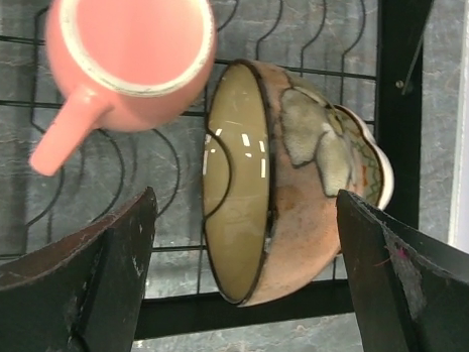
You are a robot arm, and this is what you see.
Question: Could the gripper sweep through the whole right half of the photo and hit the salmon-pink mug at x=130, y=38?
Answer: no

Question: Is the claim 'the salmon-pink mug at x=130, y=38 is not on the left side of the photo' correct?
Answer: no

